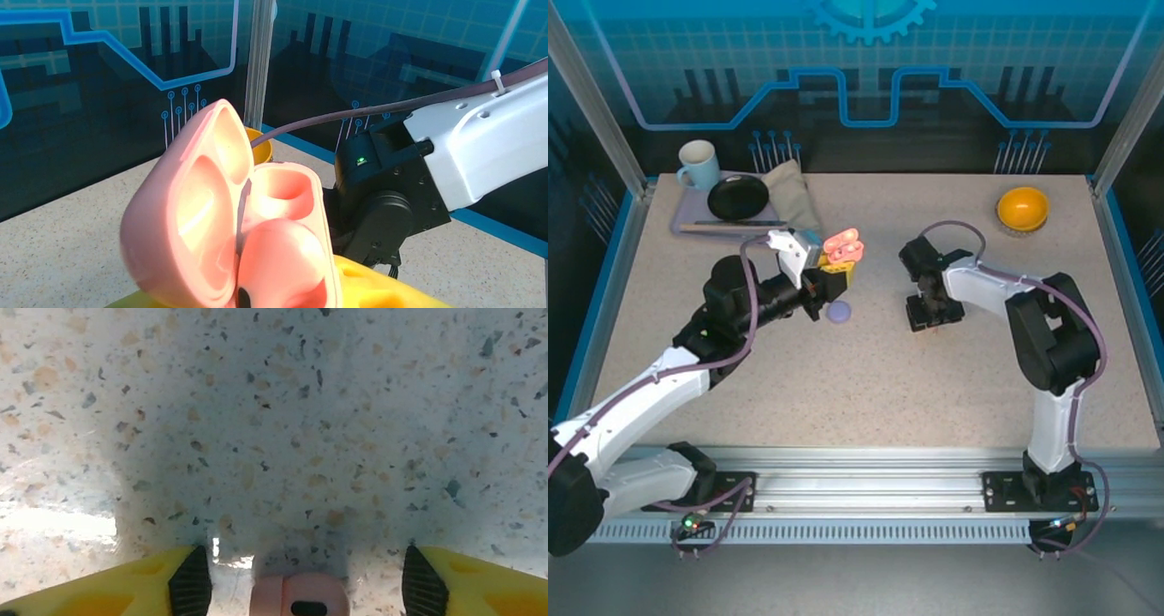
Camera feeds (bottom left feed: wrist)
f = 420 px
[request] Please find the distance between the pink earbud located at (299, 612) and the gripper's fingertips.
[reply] 0.009 m, roughly.
